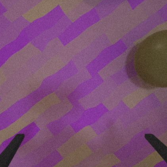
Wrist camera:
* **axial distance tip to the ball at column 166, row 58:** 1.8 inches
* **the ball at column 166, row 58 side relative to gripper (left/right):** right
